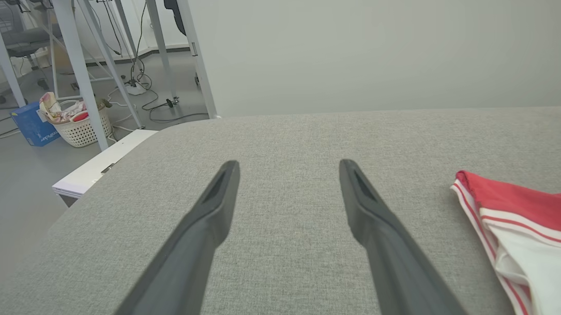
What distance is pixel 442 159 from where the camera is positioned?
295 millimetres

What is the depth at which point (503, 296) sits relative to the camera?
174 mm

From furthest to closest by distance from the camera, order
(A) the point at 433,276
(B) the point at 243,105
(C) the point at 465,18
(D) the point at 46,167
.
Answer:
(D) the point at 46,167 > (B) the point at 243,105 > (C) the point at 465,18 > (A) the point at 433,276

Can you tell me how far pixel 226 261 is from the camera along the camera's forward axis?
0.22m

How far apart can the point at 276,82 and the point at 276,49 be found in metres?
0.08

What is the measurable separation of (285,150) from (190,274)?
289 mm

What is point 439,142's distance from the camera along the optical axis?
325 mm

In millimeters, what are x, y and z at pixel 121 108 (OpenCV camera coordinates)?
(-1025, -318, 1597)

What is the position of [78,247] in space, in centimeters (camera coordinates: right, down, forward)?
(-21.2, 9.5, 25.8)

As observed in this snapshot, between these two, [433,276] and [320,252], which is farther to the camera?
[320,252]

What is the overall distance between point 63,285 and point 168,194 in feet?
0.41

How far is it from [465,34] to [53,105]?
1717 millimetres

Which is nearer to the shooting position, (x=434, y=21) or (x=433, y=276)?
(x=433, y=276)

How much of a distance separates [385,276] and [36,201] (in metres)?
1.38

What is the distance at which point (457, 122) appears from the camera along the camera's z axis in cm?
37.3

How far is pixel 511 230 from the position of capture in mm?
194

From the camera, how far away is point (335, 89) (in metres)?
0.65

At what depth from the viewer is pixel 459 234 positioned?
215mm

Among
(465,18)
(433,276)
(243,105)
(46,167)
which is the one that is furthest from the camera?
(46,167)

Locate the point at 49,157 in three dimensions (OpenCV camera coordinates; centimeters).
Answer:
(-120.3, 0.2, 126.6)

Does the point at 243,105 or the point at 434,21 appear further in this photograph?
the point at 243,105

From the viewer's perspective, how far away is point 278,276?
0.678 ft

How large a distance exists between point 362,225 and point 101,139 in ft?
4.05
